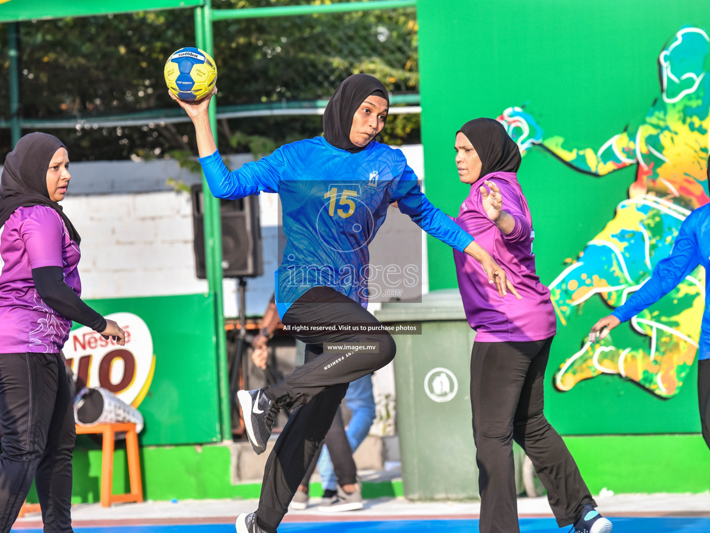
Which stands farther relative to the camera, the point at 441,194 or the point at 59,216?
the point at 441,194

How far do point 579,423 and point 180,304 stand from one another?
9.93 ft

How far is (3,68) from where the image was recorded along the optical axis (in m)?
20.6

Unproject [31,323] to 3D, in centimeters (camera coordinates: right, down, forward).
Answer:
(-137, 24, 753)

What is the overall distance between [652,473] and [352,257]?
5.33 meters

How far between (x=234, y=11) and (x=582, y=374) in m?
3.65

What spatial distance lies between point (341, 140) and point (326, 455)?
5.17m

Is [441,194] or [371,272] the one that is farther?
[441,194]

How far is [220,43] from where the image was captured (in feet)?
70.7

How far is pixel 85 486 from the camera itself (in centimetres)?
1303

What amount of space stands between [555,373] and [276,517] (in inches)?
205

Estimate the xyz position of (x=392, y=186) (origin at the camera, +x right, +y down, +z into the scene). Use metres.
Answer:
(0.16, -0.34, 7.52)

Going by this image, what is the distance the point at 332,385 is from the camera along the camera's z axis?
730cm

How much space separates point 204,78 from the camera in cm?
697

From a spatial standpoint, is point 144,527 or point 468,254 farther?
point 144,527

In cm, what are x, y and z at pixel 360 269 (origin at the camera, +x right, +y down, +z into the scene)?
(2, 1, 748)

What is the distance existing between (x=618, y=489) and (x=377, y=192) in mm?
5332

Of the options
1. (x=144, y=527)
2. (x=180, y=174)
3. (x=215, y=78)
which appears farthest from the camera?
(x=180, y=174)

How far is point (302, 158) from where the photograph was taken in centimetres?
750

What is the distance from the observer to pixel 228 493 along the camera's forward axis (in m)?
12.9

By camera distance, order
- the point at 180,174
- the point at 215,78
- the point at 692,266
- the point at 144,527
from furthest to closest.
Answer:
the point at 180,174 > the point at 144,527 > the point at 692,266 > the point at 215,78

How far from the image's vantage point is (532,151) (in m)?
12.6

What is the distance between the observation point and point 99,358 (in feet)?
43.2
